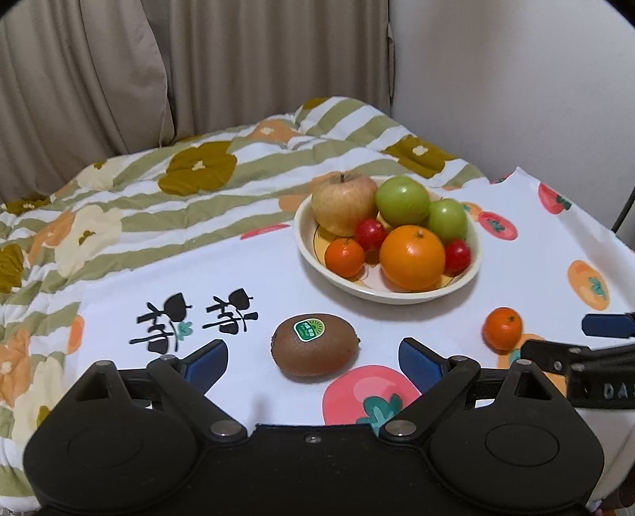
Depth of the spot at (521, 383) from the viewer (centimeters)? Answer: About 7.8 cm.
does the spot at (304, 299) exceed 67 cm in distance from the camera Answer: Nope.
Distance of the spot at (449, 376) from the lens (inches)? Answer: About 3.3 in.
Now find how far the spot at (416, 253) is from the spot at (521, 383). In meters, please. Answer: About 0.171 m.
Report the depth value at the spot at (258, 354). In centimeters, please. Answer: About 23.5 cm.
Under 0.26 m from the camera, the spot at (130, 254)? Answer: Nope.
